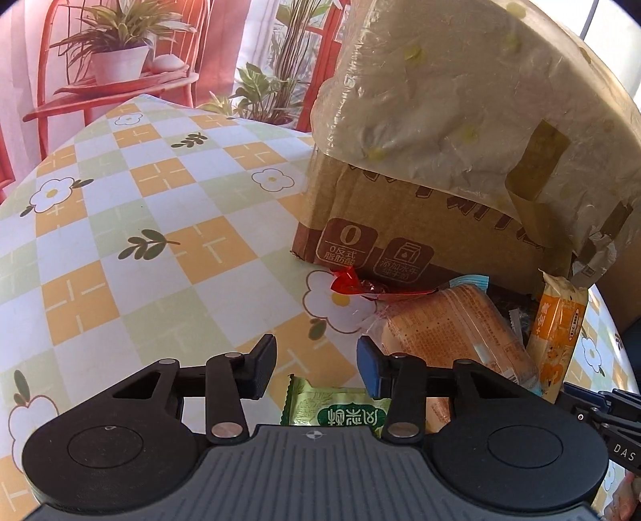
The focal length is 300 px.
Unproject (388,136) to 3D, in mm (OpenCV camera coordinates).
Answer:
(39, -71, 144)

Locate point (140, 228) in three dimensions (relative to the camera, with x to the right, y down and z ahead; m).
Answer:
(-0.141, -0.034, 0.211)

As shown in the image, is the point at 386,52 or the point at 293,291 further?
the point at 293,291

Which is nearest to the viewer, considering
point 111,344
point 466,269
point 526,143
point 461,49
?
point 461,49

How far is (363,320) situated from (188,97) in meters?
0.749

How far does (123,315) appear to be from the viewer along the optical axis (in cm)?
16.4

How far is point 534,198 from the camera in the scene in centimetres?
15.0

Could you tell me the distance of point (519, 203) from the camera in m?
0.150

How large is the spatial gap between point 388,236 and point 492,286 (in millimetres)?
108

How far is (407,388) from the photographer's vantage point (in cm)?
7.8

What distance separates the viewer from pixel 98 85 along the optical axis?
44.2cm

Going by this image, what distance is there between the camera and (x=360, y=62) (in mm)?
119

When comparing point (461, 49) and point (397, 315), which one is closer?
point (461, 49)

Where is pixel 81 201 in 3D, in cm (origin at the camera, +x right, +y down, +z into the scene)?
(-21.7, -6.5, 21.0)

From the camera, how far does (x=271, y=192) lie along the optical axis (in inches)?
10.95

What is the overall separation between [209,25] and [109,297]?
713 mm

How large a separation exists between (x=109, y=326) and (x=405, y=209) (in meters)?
0.203

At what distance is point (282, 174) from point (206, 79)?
583 millimetres

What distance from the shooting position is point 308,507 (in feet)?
0.129

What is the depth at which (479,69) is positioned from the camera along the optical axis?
0.348 feet

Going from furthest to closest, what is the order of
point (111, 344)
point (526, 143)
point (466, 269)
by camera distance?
point (466, 269) > point (111, 344) > point (526, 143)

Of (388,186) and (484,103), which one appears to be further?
(388,186)

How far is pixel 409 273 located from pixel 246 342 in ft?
0.423
